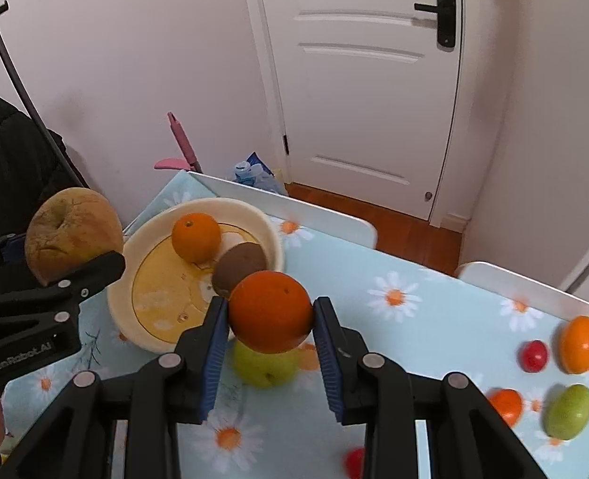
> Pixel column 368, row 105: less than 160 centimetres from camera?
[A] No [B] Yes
[B] Yes
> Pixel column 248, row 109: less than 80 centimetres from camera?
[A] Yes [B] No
[B] No
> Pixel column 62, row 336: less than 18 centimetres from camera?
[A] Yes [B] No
[A] Yes
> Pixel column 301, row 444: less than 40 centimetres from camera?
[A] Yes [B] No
[A] Yes
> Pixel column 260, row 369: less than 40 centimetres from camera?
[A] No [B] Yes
[B] Yes
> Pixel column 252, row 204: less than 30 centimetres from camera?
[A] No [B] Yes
[A] No
